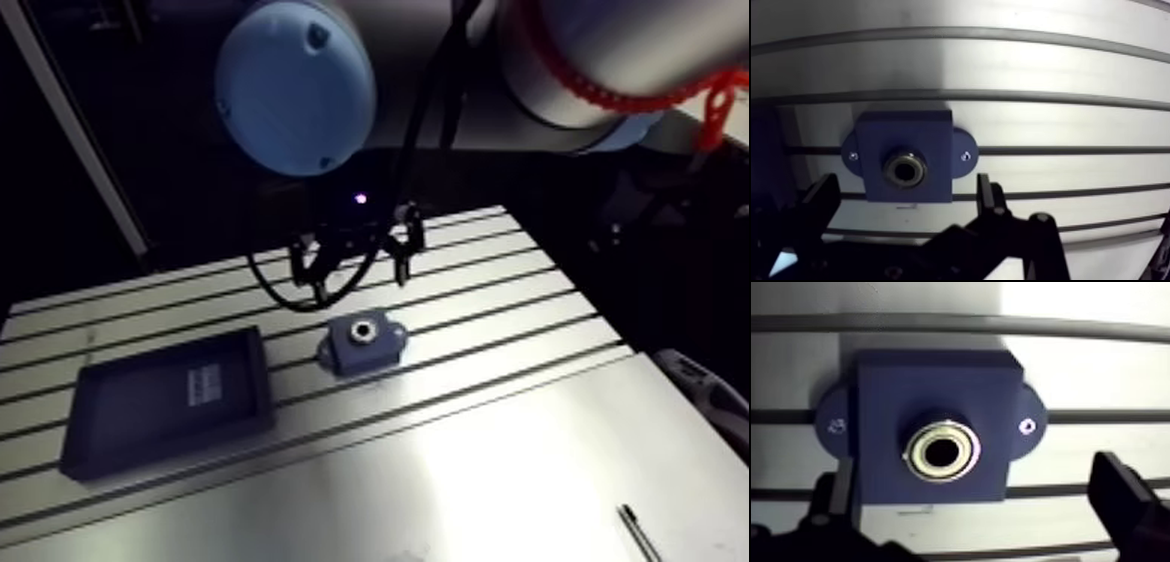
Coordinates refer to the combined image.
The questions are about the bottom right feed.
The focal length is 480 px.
The blue housing at (882, 405) width?
A: 285 millimeters
B: 120 millimeters
C: 78 millimeters
D: 185 millimeters
C: 78 millimeters

Find the depth of the blue housing at (882, 405).
A: 216 millimeters
B: 123 millimeters
A: 216 millimeters

What is the maximum extent of the blue housing at (882, 405)?
A: 119 millimeters
B: 73 millimeters
A: 119 millimeters

